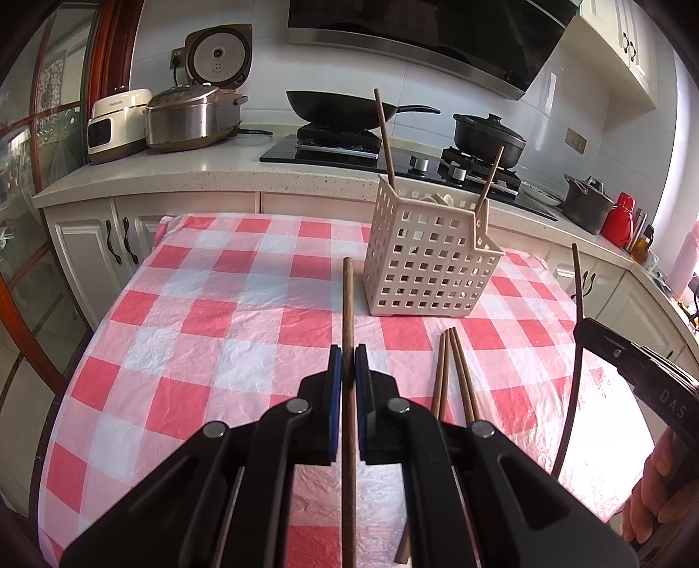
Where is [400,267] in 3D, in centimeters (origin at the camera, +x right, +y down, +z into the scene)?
(5.3, -2.1, 27.2)

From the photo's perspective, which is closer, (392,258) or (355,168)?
(392,258)

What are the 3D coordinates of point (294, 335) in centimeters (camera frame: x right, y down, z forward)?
(-5.7, 5.0, 27.6)

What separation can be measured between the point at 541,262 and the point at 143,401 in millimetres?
775

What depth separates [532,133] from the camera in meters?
0.875

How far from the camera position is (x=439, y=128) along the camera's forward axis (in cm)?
89.4

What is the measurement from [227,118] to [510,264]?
2.732 ft

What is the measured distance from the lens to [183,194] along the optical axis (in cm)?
44.0

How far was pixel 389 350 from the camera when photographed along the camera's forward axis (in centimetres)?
27.9

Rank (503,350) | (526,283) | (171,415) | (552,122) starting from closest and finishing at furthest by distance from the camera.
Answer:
(171,415), (503,350), (526,283), (552,122)

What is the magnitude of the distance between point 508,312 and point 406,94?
2.887 ft

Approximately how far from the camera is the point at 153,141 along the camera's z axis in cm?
50.7

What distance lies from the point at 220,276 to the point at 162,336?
119 mm

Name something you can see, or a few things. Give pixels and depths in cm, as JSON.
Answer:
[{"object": "checked tablecloth", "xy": [210, 315], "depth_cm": 27.6}, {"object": "brown chopstick", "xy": [348, 306], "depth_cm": 16.3}]

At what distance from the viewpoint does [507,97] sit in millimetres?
745

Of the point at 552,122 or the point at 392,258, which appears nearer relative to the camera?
the point at 392,258

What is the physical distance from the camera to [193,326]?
0.258m

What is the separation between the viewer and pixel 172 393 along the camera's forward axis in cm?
19.3
